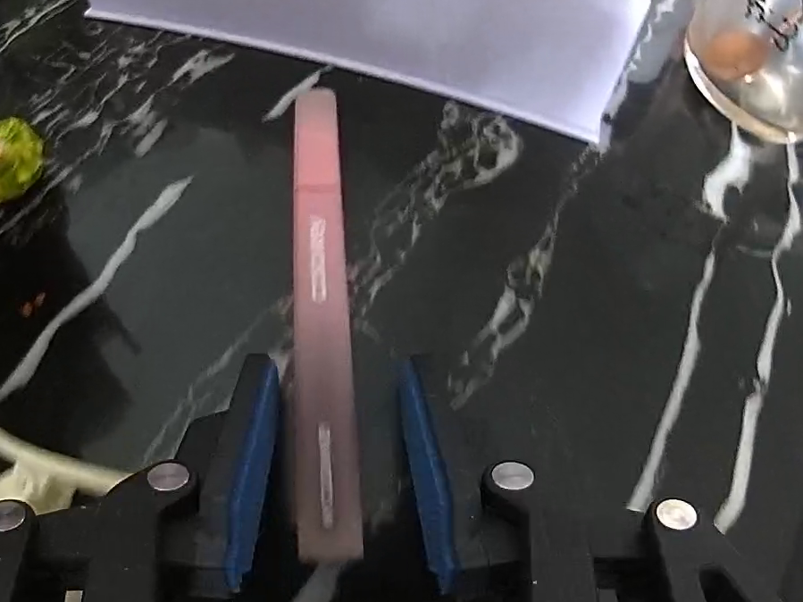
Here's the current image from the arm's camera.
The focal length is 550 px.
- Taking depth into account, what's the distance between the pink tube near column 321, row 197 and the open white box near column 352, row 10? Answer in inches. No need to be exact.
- Somewhere around 3 in.
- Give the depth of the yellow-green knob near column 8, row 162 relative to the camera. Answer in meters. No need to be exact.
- It's roughly 0.15 m from the lens.
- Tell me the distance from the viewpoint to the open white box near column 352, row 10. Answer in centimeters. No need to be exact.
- Estimated at 17 cm.
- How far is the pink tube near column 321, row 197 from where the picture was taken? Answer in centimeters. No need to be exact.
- I'd estimate 15 cm.
